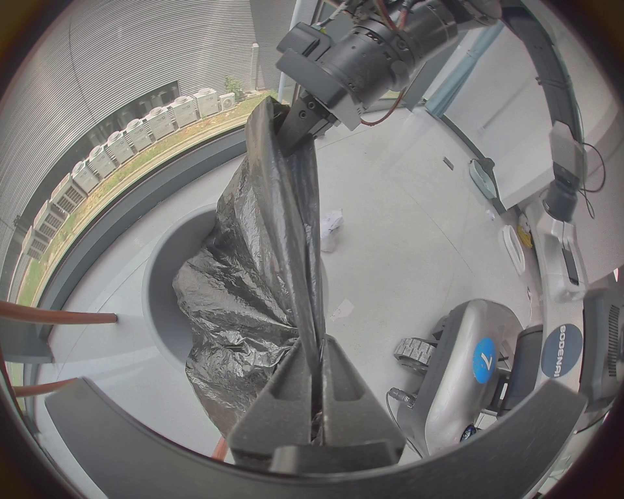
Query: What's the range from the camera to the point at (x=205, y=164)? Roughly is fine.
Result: 18 inches
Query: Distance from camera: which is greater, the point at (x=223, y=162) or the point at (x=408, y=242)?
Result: the point at (x=408, y=242)
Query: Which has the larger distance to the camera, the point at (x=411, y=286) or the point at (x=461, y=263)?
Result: the point at (x=461, y=263)
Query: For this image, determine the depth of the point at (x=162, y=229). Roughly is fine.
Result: 15 inches
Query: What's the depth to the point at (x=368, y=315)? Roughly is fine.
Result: 18 inches
